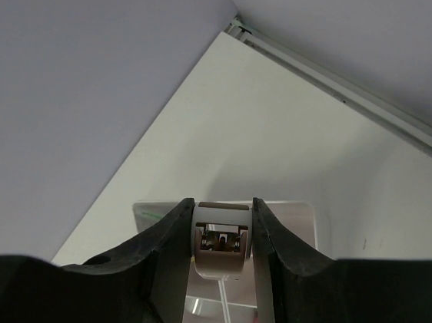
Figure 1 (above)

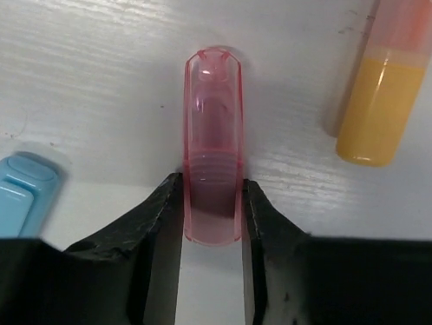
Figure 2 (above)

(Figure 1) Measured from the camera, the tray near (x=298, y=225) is 10.3 inches away.
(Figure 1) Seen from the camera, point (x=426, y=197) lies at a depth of 12.3 inches.
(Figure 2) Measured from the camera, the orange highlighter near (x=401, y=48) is 4.5 inches away.
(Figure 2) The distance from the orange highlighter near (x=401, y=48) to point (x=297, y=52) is 1.4 inches.
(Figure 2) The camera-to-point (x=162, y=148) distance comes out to 5.7 inches.
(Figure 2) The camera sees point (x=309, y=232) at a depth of 6.6 inches.
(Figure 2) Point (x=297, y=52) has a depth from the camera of 5.0 inches.
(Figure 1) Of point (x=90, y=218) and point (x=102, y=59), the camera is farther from point (x=90, y=218).
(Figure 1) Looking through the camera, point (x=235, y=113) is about 17.7 inches away.
